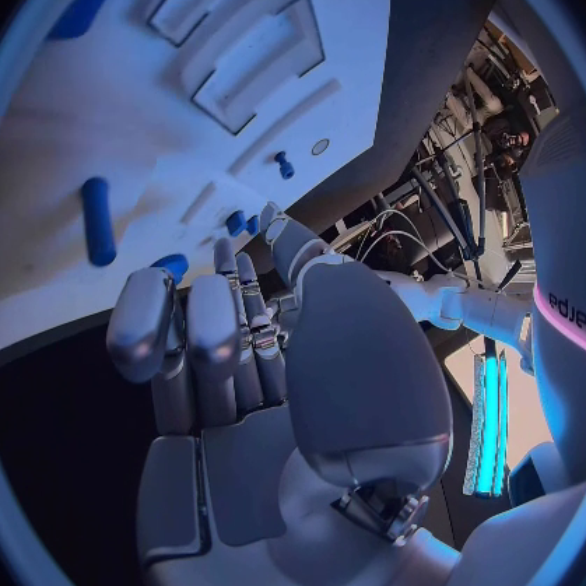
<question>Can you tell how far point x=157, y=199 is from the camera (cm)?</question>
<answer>13 centimetres</answer>
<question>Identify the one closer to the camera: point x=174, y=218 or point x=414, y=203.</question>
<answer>point x=174, y=218</answer>
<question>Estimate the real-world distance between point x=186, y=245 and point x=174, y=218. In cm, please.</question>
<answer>6 centimetres</answer>
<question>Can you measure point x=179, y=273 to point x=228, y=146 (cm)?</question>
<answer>16 centimetres</answer>
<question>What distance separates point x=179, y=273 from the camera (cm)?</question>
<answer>23 centimetres</answer>
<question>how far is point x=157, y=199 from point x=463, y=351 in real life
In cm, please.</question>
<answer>324 centimetres</answer>
